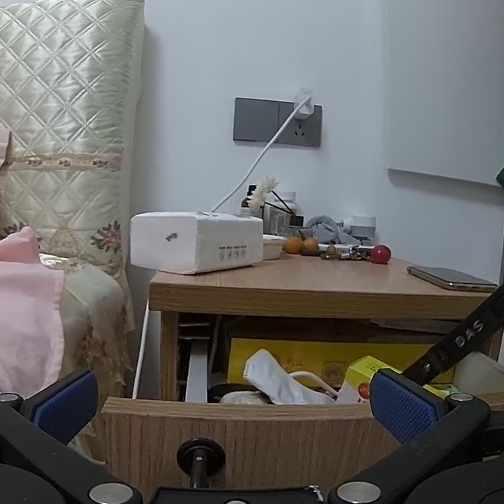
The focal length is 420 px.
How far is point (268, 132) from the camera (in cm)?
76.9
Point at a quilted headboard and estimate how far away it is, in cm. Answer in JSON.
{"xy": [45, 71], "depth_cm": 60.6}
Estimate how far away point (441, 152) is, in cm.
77.5
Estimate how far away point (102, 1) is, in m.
0.628
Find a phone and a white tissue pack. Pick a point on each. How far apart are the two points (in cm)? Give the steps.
Phone: pixel (444, 278), depth ≈ 41.6 cm
White tissue pack: pixel (167, 242), depth ≈ 40.3 cm
Offset in the image plane ≈ 29.1 cm
Depth offset = 41.6 − 40.3 = 1.3 cm
Distance = √(offset in the image plane² + depth offset²) = √(29.1² + 1.3²) = 29.1 cm
